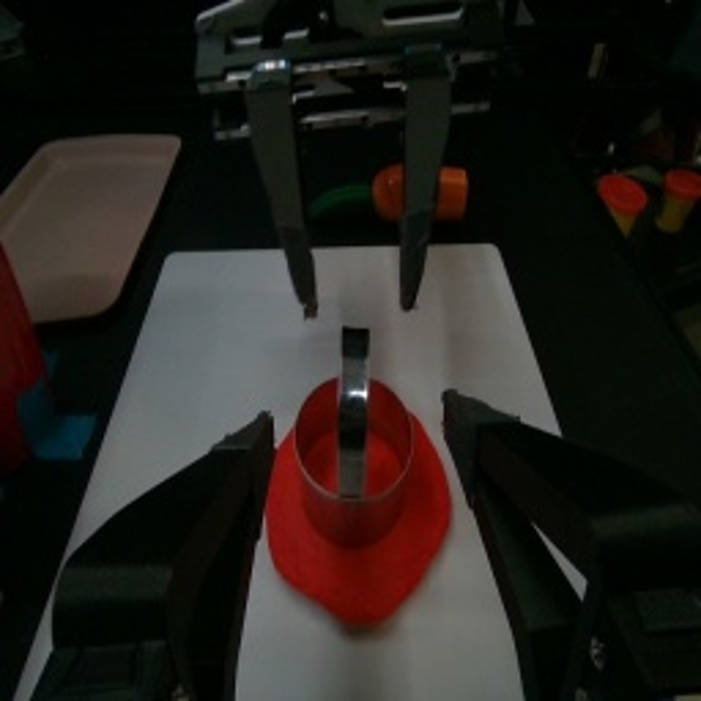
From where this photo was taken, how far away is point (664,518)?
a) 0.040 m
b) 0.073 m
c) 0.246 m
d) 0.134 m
b
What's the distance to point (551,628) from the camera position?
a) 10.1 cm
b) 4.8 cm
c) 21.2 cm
a
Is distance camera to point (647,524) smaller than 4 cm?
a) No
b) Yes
a
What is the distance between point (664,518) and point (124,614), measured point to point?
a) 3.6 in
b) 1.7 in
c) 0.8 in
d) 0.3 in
a
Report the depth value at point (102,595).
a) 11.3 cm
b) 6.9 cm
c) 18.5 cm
b
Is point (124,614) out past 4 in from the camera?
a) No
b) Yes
a
